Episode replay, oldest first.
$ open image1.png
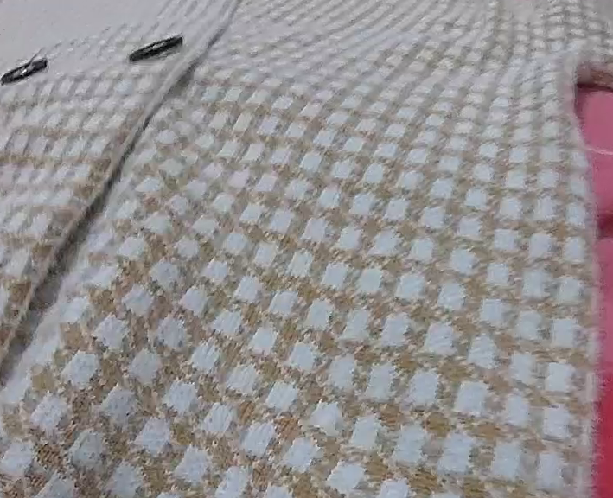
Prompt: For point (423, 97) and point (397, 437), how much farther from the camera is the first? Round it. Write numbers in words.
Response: Ten centimetres

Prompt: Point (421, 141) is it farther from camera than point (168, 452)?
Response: Yep

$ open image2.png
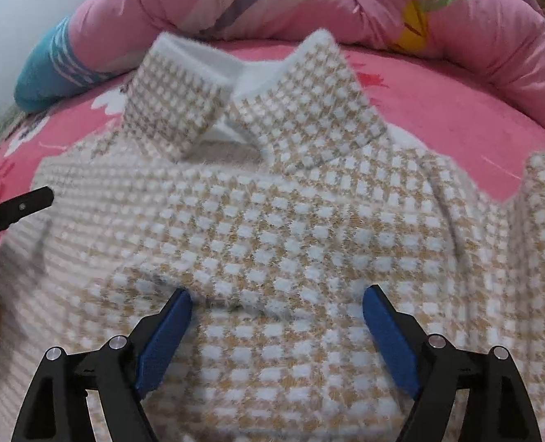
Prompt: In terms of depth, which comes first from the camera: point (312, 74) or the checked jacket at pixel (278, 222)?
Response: The checked jacket at pixel (278, 222)

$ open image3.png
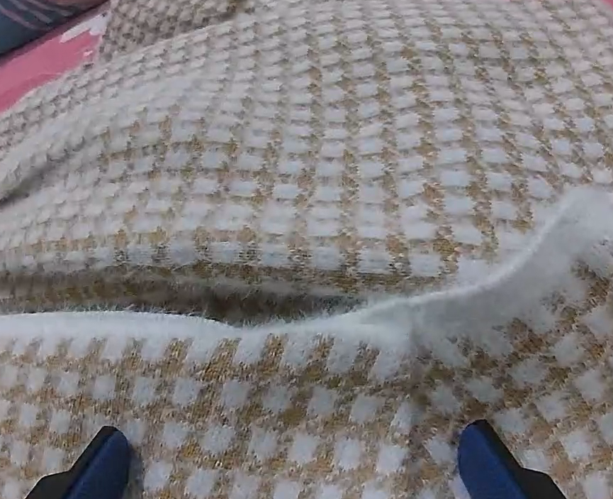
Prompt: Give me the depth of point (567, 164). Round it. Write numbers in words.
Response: Twelve centimetres

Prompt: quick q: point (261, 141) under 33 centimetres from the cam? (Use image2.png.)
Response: Yep

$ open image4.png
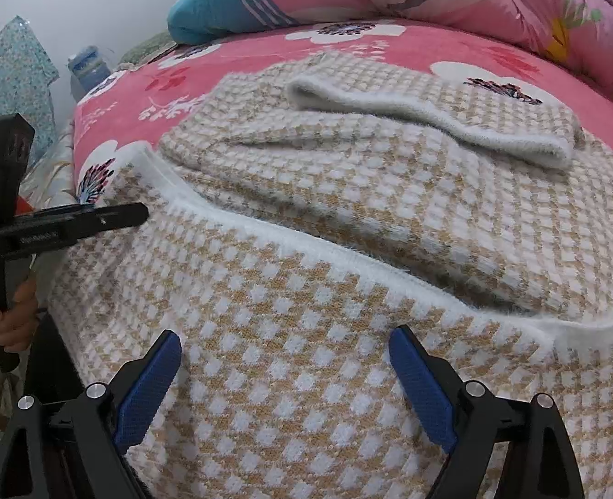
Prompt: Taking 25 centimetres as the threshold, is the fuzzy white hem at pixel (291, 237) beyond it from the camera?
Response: Nope

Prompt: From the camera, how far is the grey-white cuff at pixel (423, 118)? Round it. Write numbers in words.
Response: Sixteen centimetres

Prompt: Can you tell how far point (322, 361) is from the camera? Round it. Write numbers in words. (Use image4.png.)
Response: Eleven centimetres

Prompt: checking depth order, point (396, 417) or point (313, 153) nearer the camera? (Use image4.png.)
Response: Point (396, 417)

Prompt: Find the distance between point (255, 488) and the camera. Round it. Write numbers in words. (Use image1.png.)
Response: Eleven centimetres

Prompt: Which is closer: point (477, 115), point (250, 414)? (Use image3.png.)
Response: Point (250, 414)

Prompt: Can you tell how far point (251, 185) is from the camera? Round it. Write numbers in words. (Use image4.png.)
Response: Seventeen centimetres

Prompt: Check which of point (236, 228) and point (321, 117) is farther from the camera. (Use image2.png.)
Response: Point (321, 117)

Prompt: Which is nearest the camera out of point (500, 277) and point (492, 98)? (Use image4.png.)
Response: Point (500, 277)

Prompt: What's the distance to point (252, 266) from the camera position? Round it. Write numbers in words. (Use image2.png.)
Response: Twelve centimetres

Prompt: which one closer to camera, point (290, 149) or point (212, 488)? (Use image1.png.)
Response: Point (212, 488)

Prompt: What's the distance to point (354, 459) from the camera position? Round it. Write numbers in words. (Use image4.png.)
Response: Nine centimetres

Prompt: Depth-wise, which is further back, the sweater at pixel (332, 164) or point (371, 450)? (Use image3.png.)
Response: The sweater at pixel (332, 164)

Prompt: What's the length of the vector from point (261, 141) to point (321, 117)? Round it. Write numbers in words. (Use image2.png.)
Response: Five centimetres

